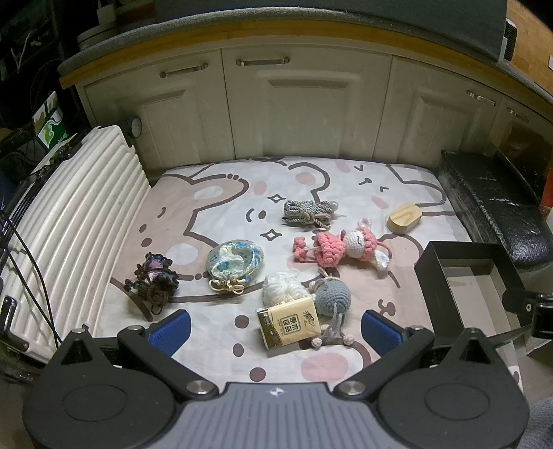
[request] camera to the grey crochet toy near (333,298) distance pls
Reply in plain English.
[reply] In this image, the depth of the grey crochet toy near (333,298) is roughly 32.2 centimeters.
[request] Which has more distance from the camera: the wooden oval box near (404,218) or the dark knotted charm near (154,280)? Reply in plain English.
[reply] In terms of distance to the camera, between the dark knotted charm near (154,280) and the wooden oval box near (404,218) the larger belongs to the wooden oval box.
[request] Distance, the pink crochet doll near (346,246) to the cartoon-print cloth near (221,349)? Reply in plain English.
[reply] Taking depth into account, the pink crochet doll near (346,246) and the cartoon-print cloth near (221,349) are 24.3 centimeters apart.
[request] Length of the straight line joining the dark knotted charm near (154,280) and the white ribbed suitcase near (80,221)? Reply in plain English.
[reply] The Euclidean distance from the dark knotted charm near (154,280) to the white ribbed suitcase near (80,221) measures 17.6 centimeters.
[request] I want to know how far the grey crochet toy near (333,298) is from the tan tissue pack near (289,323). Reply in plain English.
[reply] The direct distance between the grey crochet toy near (333,298) and the tan tissue pack near (289,323) works out to 6.5 centimeters.
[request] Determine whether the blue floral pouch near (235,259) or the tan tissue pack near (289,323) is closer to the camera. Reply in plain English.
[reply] Comparing the blue floral pouch near (235,259) with the tan tissue pack near (289,323), the nearer to the camera is the tan tissue pack.
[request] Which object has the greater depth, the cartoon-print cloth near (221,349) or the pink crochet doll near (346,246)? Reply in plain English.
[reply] In this photo, of the cartoon-print cloth near (221,349) and the pink crochet doll near (346,246), the more distant one is the pink crochet doll.
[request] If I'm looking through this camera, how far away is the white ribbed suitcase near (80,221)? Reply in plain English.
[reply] The range from the camera to the white ribbed suitcase near (80,221) is 34.0 centimeters.
